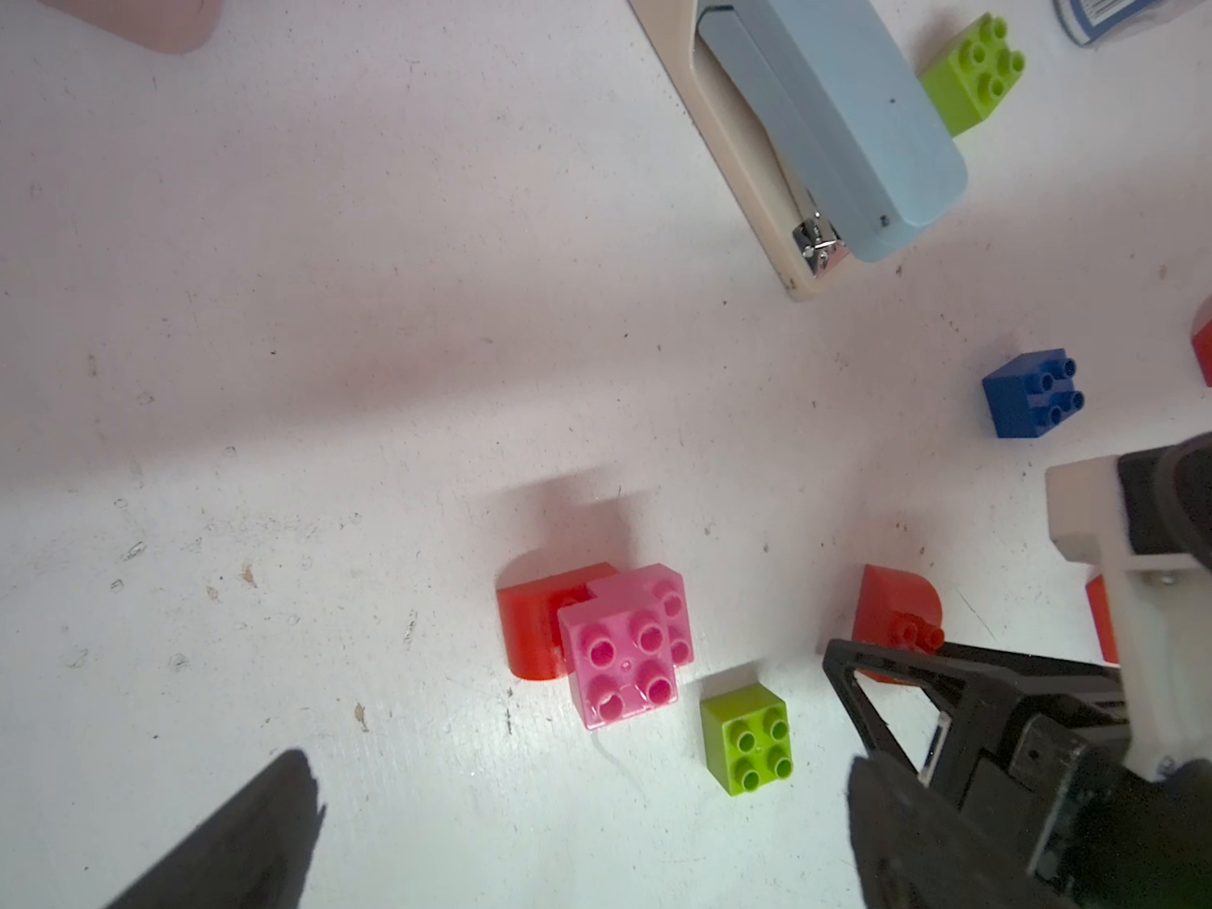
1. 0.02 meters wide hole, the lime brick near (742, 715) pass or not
No.
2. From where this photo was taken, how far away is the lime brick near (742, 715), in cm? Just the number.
22.7
